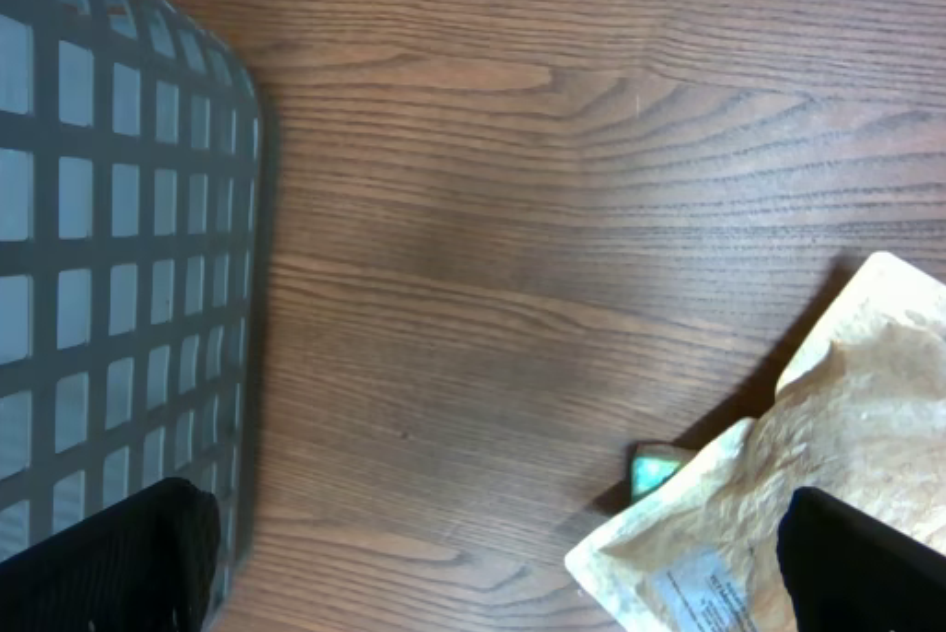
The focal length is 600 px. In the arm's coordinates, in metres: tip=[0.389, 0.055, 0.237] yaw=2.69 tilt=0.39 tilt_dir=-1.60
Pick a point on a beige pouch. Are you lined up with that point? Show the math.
Beige pouch: at (904, 424)
Where the gripper would land: (564, 322)
Error right in the picture ~ 0.140 m
Error up in the picture ~ -0.028 m
Picture right, in the arm's axes = (cos(yaw), sin(yaw)) = (cos(2.69), sin(2.69)) = (-0.900, 0.436)
Picture up, in the arm's axes = (-sin(yaw), cos(yaw)) = (-0.436, -0.900)
Move = error right * picture right + error up * picture up = 0.140 * (-0.900, 0.436) + (-0.028) * (-0.436, -0.900) = (-0.114, 0.086) m
Goal = tip + move = (0.389, 0.055) + (-0.114, 0.086) = (0.275, 0.141) m
Length of the move = sqrt((-0.114)**2 + 0.086**2) = 0.143 m
Lined up (within 0.02 m)? 0.143 >= 0.02, so no
